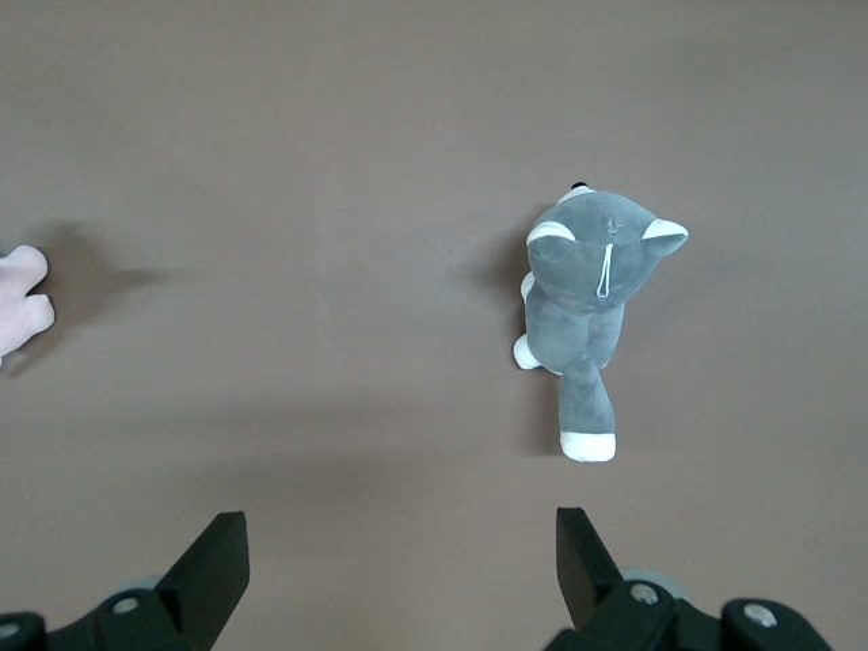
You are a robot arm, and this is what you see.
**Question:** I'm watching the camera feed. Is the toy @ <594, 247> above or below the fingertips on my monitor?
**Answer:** The toy @ <594, 247> appears above the fingertips in the photo.

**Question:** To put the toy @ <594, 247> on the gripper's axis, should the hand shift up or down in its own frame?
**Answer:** For pointing at the toy @ <594, 247>, the required vertical shift in the end effector's frame is up.

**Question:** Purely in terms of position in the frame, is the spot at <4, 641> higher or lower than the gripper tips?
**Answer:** The spot at <4, 641> is lower in the frame.

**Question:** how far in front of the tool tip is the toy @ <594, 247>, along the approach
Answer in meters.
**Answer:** Measured along the approach axis, the fingertips are short of the toy @ <594, 247> by 0.302 meters.

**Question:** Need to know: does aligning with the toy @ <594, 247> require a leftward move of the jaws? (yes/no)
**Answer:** no

